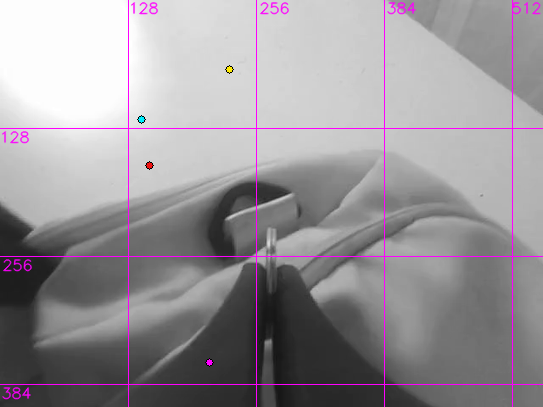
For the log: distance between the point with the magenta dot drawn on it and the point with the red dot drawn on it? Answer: 16.3 inches
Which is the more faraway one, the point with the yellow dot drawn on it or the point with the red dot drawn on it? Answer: the point with the yellow dot drawn on it
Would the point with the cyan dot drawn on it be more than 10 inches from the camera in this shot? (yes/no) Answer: yes
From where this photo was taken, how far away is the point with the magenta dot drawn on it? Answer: 2.8 inches
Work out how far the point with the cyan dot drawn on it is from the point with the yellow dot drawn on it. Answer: 5.6 inches
